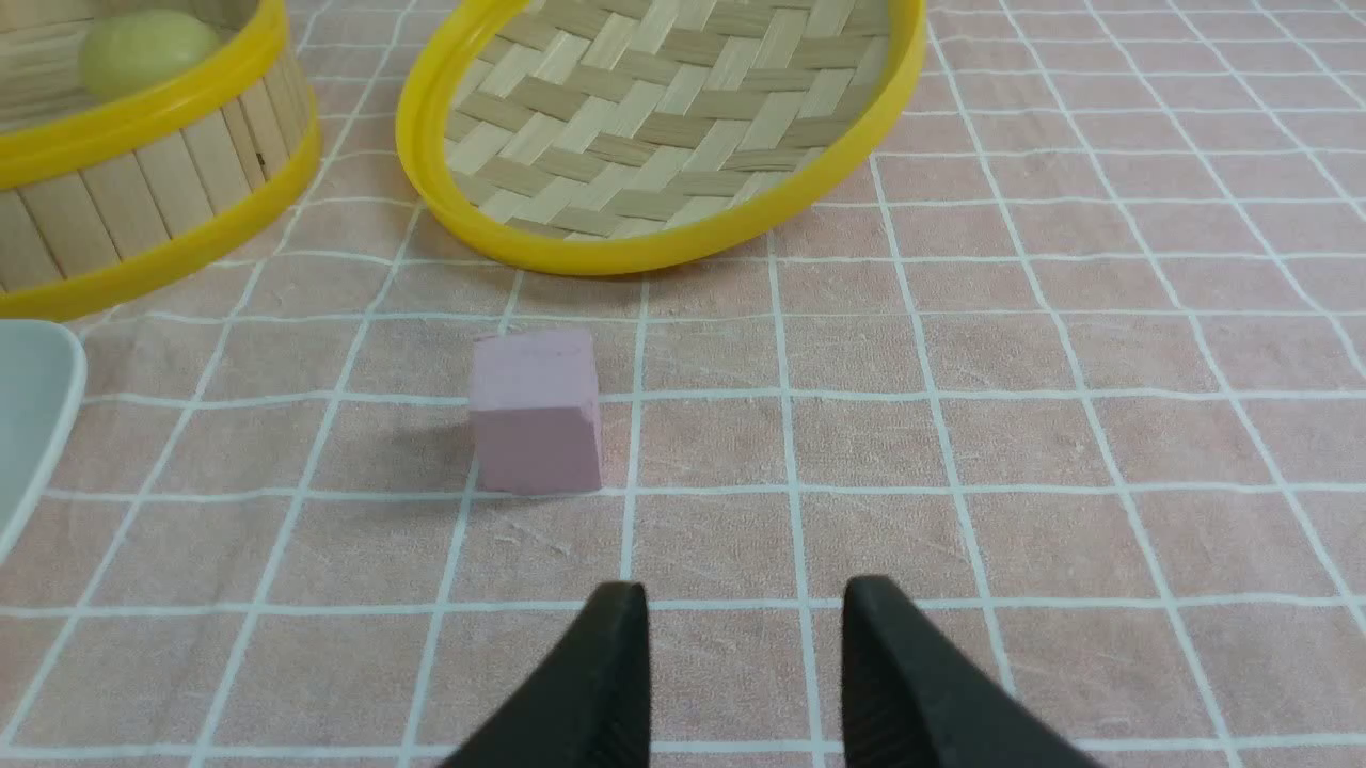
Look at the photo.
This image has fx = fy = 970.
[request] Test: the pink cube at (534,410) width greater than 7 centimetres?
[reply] Nope.
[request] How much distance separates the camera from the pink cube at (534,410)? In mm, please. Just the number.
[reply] 263
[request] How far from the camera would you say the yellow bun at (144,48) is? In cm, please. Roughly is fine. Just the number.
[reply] 39
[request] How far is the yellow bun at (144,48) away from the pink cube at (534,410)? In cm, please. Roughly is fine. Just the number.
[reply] 26
